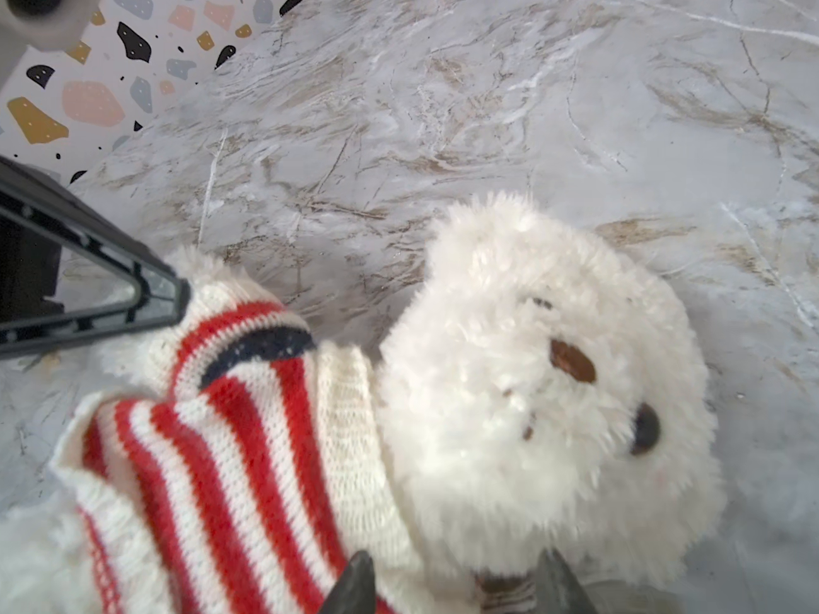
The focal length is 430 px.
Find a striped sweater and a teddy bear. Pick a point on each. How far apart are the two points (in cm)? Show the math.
Striped sweater: at (227, 482), depth ~ 13.9 cm
Teddy bear: at (525, 427), depth ~ 11.9 cm
Gap across the image ~ 9.7 cm
Depth gap = 13.9 - 11.9 = 2.0 cm
Total distance = sqrt(gap across the image**2 + depth gap**2) = sqrt(9.7**2 + 2.0**2) = 9.9 cm
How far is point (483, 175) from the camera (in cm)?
32.4
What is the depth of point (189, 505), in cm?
13.8
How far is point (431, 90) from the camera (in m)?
0.409
